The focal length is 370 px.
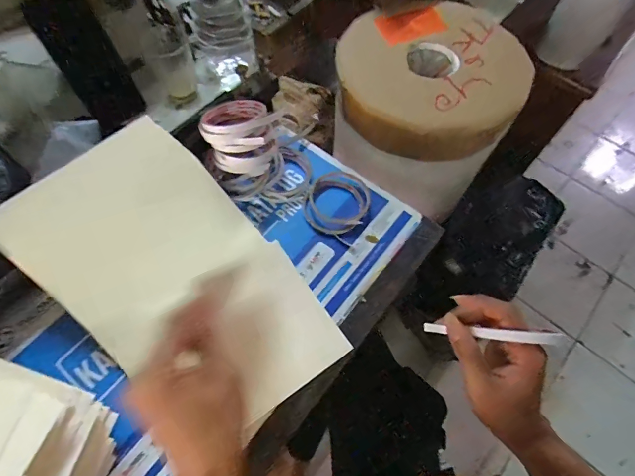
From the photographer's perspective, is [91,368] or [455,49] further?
[455,49]

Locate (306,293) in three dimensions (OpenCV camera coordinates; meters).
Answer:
(-0.013, 0.068, 0.454)

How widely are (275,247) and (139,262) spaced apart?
0.520ft

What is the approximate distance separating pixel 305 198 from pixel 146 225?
20.7cm

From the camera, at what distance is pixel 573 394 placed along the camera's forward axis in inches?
51.06

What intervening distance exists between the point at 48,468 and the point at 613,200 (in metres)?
1.740

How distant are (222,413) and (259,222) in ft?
0.951

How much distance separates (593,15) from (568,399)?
4.078ft

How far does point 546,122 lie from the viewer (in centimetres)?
71.9

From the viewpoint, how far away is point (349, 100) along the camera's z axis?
0.568 m

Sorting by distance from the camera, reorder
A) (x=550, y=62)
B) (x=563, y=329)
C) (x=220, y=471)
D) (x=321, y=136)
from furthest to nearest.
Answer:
(x=563, y=329)
(x=321, y=136)
(x=550, y=62)
(x=220, y=471)

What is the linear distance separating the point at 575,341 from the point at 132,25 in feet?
4.917

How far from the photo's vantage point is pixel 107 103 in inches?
21.96

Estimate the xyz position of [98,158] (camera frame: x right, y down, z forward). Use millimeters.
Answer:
(-248, -90, 421)

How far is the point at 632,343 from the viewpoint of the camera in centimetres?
124.4

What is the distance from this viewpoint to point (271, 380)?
0.430 meters

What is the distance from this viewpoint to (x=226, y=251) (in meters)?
0.456

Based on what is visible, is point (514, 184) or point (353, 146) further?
point (514, 184)

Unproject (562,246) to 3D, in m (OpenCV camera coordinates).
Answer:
(0.883, 0.030, 1.337)

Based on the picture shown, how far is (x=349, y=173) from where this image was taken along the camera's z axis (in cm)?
53.4

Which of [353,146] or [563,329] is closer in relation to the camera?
[353,146]

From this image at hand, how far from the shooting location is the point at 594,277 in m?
1.317

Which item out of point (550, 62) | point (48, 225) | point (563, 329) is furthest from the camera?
point (563, 329)
